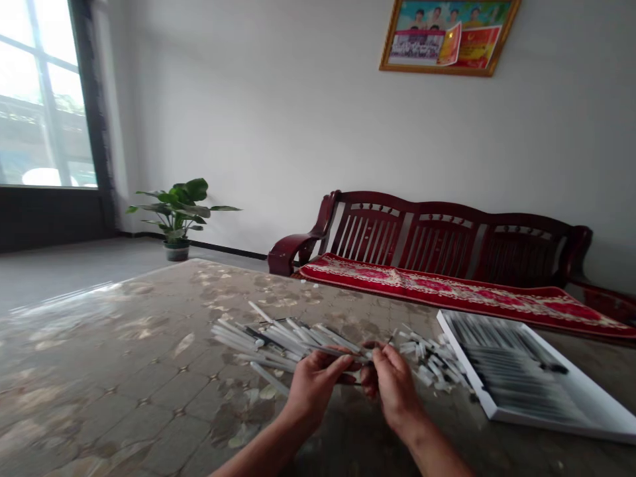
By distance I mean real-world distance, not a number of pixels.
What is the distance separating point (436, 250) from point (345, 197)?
2.670 ft

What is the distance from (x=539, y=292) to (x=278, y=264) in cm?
162.0

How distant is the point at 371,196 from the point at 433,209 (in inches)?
17.82

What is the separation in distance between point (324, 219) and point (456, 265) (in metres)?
1.025

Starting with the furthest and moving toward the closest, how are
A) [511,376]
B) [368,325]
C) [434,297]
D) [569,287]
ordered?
1. [569,287]
2. [434,297]
3. [368,325]
4. [511,376]

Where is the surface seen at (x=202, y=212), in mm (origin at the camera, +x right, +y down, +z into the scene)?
(-734, -231, 1545)

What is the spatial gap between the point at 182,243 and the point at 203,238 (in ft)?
0.804

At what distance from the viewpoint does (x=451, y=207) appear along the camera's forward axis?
1.308 metres

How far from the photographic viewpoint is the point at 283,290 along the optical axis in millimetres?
688

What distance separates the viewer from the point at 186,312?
0.563 metres

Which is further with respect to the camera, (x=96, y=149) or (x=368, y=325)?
(x=96, y=149)

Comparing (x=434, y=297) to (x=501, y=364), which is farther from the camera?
(x=434, y=297)

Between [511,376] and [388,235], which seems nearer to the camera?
[511,376]

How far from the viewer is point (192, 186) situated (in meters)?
1.710

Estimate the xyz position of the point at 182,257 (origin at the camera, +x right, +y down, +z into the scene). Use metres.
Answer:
(-1.081, 0.196, 1.967)

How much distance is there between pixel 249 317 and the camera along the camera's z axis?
0.544m

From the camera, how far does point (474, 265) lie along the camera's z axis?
125.3 centimetres

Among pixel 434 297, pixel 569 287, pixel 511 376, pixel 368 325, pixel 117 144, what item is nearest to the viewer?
pixel 511 376

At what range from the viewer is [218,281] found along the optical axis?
0.724 meters

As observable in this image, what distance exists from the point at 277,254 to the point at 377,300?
576 millimetres

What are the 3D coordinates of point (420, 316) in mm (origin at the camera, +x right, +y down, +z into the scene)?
(308, 305, 580)

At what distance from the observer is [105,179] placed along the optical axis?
221.1 cm

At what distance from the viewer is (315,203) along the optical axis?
153.2 cm
